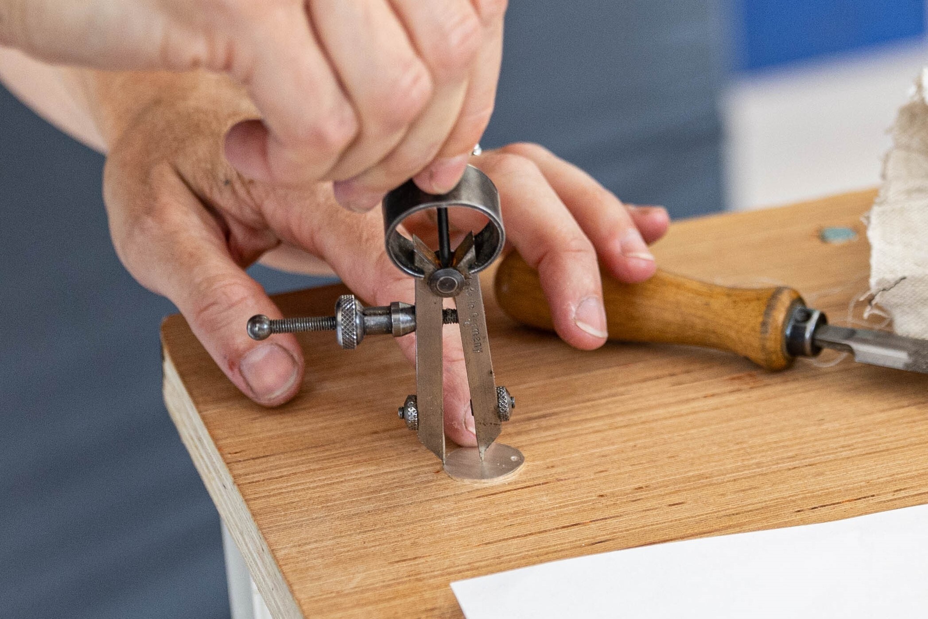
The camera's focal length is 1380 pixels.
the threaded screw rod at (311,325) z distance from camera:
387 mm
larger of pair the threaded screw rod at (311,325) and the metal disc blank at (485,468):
the threaded screw rod
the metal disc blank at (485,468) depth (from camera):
389 mm
